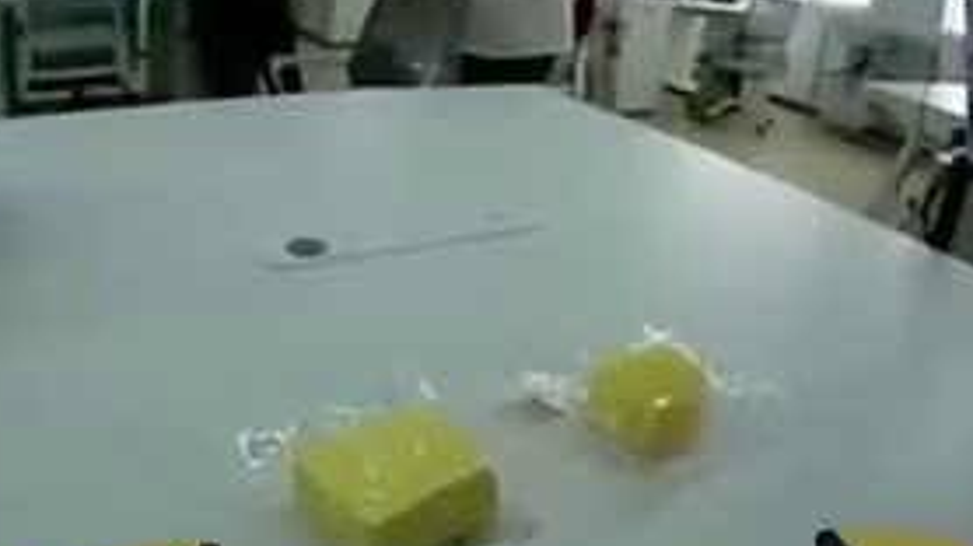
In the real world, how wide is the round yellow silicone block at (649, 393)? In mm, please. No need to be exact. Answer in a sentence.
I'd estimate 77mm.
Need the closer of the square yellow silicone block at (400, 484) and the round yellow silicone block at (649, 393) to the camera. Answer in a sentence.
The square yellow silicone block is closest.
